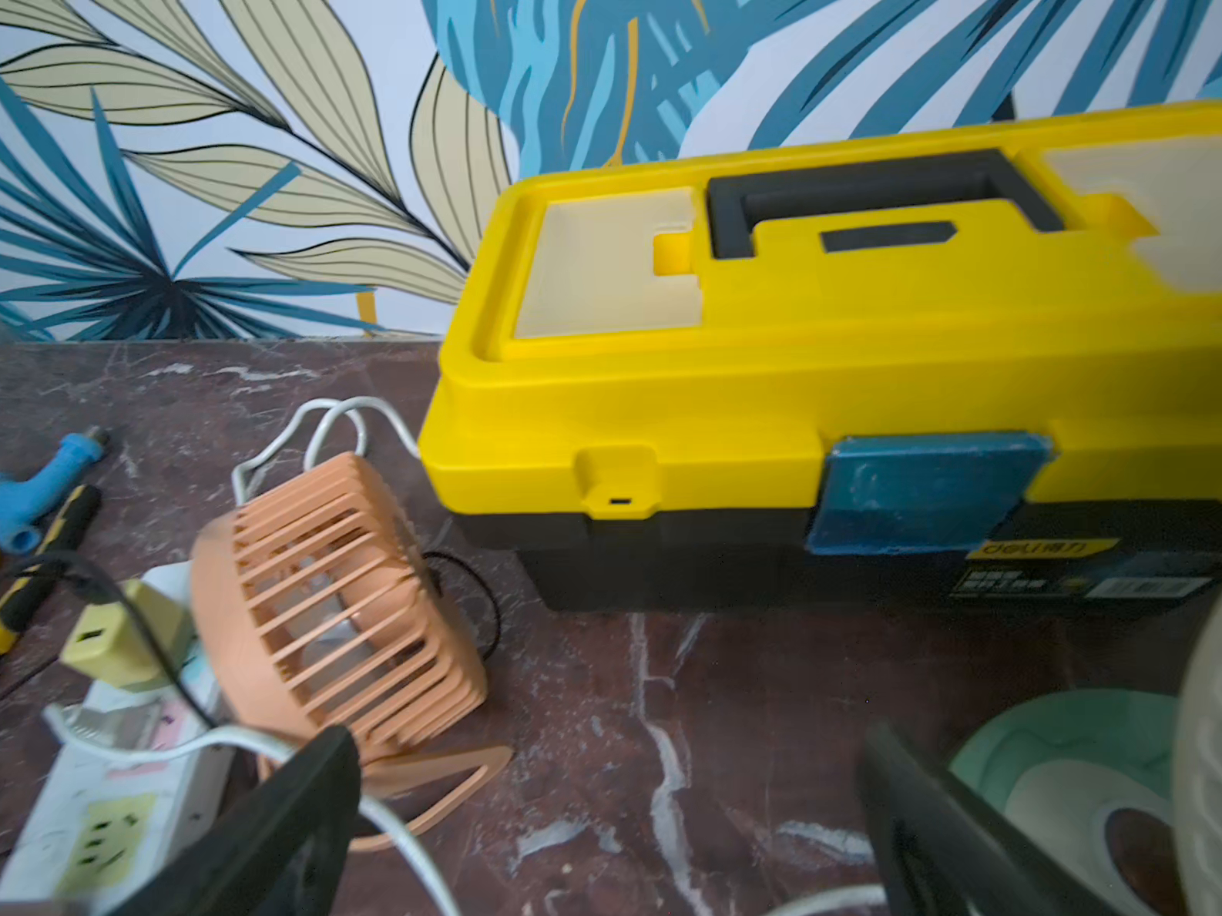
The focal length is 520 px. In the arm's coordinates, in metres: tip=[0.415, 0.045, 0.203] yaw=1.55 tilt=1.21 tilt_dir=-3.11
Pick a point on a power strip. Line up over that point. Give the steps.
Power strip: pixel (112, 820)
Spot straight below the gripper: (659, 880)
Offset right in the image: about -0.260 m
Offset up in the image: about 0.018 m
Image right, in the arm's axes = (cos(yaw), sin(yaw)) = (cos(1.55), sin(1.55)) = (0.021, 1.000)
Image up, in the arm's axes = (-sin(yaw), cos(yaw)) = (-1.000, 0.021)
Move = offset right * image right + offset up * image up = -0.260 * (0.021, 1.000) + 0.018 * (-1.000, 0.021) = (-0.023, -0.260) m
Goal = tip + move = (0.415, 0.045) + (-0.023, -0.260) = (0.392, -0.215) m
Length of the move = sqrt((-0.023)^2 + (-0.260)^2) = 0.261 m
Lined up to begin with (within 0.02 m)? 0.261 >= 0.02, so no
